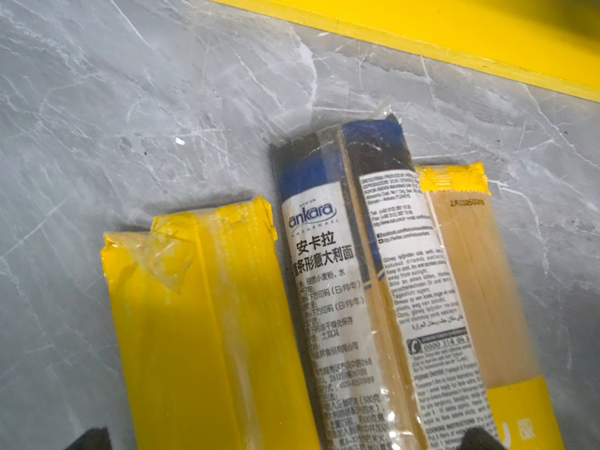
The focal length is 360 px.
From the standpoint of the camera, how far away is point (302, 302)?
7.54 inches

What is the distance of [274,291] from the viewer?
179 mm

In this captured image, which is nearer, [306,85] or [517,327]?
[517,327]

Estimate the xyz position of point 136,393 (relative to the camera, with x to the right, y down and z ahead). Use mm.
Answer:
(-72, 69, 151)

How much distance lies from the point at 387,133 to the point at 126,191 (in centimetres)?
15.1

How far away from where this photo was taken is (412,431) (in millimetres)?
161

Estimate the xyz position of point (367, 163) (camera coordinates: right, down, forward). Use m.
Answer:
(0.036, -0.031, 0.202)

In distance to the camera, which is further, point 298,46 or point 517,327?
point 298,46

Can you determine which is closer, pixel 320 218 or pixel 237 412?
pixel 237 412

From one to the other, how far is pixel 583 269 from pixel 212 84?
294 millimetres

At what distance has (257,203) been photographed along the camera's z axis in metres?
0.196

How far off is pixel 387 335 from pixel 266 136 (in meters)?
0.138

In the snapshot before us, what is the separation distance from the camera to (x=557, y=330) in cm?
24.8

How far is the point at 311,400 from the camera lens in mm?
189

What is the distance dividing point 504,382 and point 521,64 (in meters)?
0.250

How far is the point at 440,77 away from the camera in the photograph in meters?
0.300

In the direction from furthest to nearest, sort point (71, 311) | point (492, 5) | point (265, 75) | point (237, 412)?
point (492, 5) → point (265, 75) → point (71, 311) → point (237, 412)

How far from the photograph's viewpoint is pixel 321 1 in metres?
0.275

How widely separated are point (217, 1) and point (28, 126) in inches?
5.87

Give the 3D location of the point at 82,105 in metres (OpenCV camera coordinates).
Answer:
(-0.128, -0.065, 0.211)

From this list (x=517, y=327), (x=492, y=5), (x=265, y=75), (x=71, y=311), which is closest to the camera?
(x=71, y=311)

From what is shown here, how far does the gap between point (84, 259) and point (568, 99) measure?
1.313ft

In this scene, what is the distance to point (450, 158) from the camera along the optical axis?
0.899 ft
